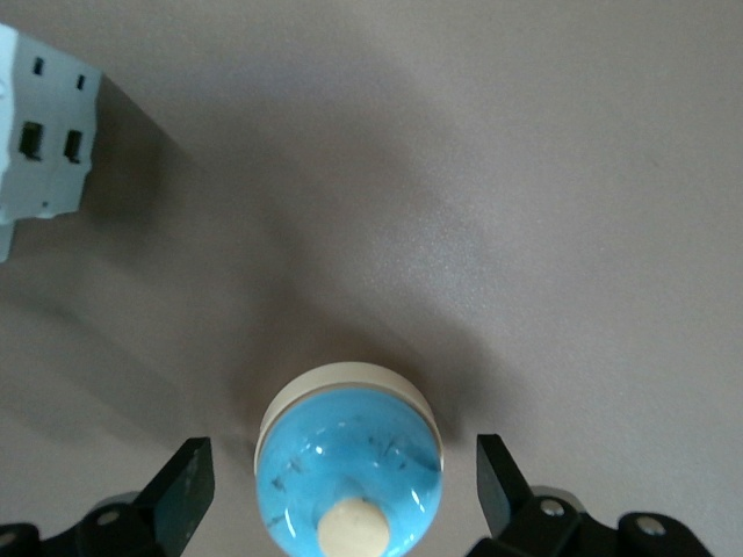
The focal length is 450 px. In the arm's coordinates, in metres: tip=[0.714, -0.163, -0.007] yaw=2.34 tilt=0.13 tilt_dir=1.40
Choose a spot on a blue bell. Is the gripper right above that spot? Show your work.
Blue bell: at (350, 458)
Where the gripper would land: (344, 443)
Offset right in the picture ~ 0.000 m
Offset up in the picture ~ 0.019 m (measured parallel to the ground, though from here the point appears below the landing spot)
Picture right, in the arm's axes = (cos(yaw), sin(yaw)) = (cos(2.34), sin(2.34)) = (-0.696, 0.718)
Picture up, in the arm's axes = (-sin(yaw), cos(yaw)) = (-0.718, -0.696)
Move = offset right * picture right + offset up * picture up = 0.000 * (-0.696, 0.718) + 0.019 * (-0.718, -0.696) = (-0.014, -0.013) m
Target = tip + move = (0.714, -0.163) + (-0.014, -0.013) = (0.700, -0.176) m
Distance to move = sqrt((-0.014)**2 + (-0.013)**2) = 0.019 m
Lined up (within 0.02 m)? 0.019 < 0.02, so yes
